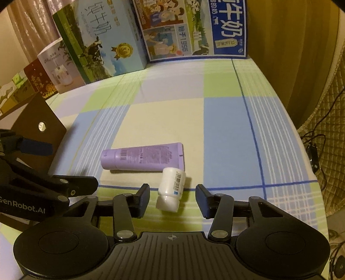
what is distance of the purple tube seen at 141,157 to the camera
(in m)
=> 0.203
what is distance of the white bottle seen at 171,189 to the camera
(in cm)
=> 16.7
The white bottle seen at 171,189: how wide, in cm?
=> 2.6
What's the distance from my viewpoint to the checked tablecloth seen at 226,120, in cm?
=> 24.0
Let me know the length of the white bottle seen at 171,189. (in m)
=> 0.048
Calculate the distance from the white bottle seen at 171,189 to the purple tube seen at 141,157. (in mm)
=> 62
